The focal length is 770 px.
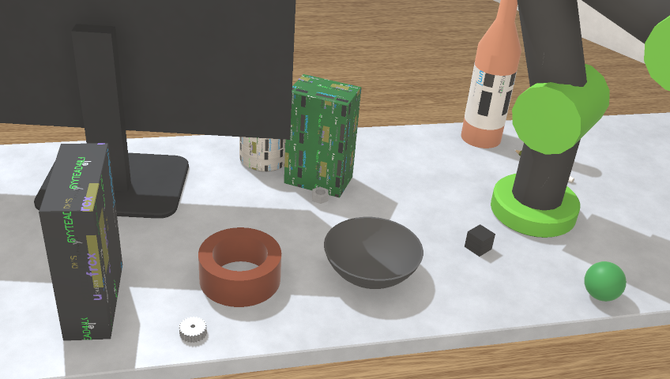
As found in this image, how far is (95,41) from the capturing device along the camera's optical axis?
1.075 meters

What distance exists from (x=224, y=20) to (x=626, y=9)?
0.542 metres

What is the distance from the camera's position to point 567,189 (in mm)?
1272

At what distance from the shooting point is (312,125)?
1.208m

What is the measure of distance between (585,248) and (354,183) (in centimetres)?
38.8

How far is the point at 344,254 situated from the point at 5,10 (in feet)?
1.940

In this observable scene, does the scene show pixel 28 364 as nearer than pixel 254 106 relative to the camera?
Yes

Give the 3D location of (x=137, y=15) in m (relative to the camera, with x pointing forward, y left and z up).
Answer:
(1.081, 0.279, 0.245)

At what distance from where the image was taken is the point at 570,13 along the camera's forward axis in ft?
3.517

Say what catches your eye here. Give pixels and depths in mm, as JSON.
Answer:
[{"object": "gear", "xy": [193, 329], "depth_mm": 985}, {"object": "nut", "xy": [320, 195], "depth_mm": 1245}, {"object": "monitor", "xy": [148, 79], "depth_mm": 1139}]

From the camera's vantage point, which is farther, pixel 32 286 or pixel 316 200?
pixel 316 200

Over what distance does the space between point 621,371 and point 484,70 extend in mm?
1302

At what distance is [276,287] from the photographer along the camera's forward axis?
1.069 metres

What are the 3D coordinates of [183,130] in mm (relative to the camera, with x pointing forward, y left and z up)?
(1189, 234, 91)

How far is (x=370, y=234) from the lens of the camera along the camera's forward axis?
1153 millimetres

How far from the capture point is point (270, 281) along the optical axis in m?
1.044

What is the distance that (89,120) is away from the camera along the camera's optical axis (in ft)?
3.767

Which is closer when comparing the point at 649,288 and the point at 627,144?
the point at 649,288
